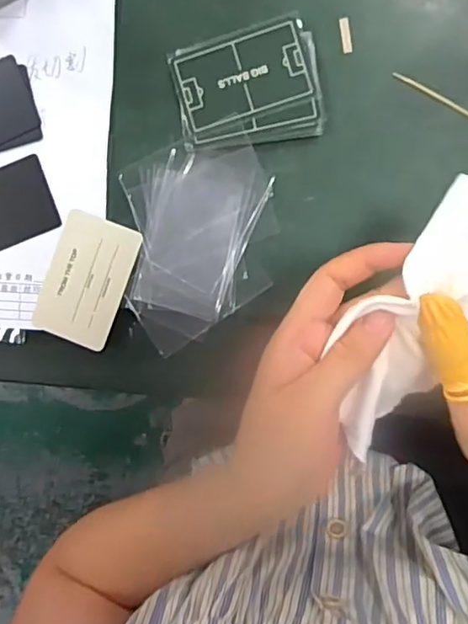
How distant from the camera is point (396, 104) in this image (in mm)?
357

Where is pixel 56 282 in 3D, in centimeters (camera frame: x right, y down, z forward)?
(-12.1, -2.0, 37.9)

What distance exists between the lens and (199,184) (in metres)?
0.363

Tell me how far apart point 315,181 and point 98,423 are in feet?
3.117

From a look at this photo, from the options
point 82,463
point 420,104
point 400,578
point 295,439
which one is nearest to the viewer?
point 295,439

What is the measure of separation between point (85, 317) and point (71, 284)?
0.080ft

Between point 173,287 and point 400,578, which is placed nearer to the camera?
point 400,578

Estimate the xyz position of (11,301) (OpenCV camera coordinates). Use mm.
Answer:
(-152, -7, 380)

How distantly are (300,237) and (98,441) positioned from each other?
957 millimetres

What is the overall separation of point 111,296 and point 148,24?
0.600ft

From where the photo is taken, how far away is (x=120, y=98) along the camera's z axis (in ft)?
1.223

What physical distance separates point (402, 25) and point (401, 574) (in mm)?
332

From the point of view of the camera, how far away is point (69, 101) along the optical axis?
0.378m

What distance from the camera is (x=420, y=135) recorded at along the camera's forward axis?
357 millimetres

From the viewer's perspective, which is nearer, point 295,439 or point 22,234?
point 295,439

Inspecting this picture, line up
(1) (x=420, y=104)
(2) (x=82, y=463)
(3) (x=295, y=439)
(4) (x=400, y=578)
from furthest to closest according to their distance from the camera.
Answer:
(2) (x=82, y=463)
(1) (x=420, y=104)
(4) (x=400, y=578)
(3) (x=295, y=439)

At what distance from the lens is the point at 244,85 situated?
1.168 ft

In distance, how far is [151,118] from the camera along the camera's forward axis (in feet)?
1.212

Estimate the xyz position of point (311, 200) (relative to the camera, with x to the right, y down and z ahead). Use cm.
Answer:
(5.0, -7.2, 35.9)

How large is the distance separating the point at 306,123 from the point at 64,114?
0.165 meters

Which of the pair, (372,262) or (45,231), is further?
(45,231)

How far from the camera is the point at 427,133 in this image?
14.07 inches

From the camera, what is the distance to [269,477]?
0.258 m
